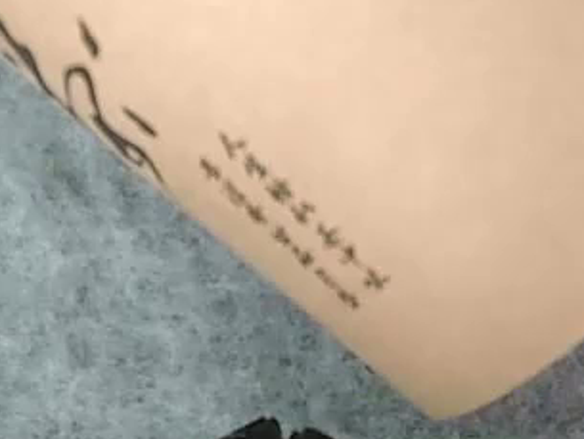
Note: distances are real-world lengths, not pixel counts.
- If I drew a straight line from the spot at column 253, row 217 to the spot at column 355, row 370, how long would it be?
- About 54 millimetres.
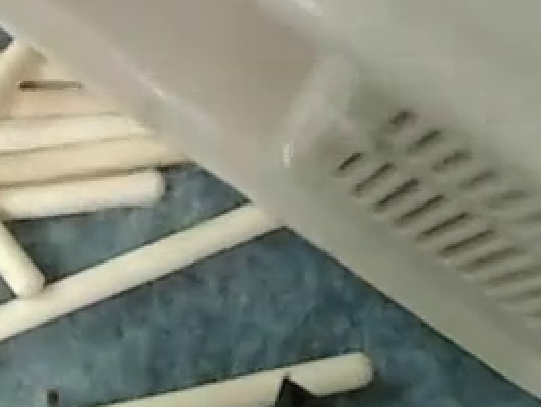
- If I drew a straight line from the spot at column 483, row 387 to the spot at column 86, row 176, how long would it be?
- About 75 millimetres.
